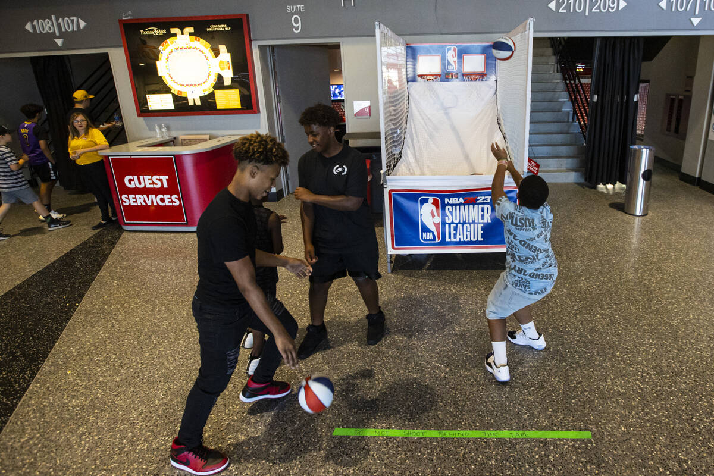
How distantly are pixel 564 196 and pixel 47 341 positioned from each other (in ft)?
20.3

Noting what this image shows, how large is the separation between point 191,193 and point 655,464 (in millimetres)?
5007

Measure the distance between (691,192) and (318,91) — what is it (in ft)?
19.5

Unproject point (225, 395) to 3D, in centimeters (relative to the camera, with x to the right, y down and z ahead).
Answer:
(-75, 90, 261)

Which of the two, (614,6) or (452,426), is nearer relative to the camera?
(452,426)

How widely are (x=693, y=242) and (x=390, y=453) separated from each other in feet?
13.3

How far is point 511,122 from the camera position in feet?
13.6

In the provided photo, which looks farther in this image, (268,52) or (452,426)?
(268,52)

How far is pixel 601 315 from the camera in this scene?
3.26m

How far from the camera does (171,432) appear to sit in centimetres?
235

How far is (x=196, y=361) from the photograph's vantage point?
2.95m

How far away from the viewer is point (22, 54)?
653cm

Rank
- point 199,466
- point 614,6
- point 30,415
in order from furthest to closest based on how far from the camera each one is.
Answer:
point 614,6
point 30,415
point 199,466

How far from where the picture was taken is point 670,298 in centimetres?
345

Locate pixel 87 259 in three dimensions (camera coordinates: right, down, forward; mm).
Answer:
(-2841, 223, 4828)

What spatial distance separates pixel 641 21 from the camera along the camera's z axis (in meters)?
5.81

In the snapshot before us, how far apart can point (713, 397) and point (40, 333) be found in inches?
171

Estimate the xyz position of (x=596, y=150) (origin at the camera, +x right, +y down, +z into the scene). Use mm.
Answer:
(3478, -1266, 6645)

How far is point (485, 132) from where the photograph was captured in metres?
4.47

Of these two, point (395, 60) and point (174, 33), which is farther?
point (174, 33)

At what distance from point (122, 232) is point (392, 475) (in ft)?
16.1

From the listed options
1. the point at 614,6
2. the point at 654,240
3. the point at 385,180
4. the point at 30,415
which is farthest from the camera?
the point at 614,6

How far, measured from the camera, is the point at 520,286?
2428 millimetres
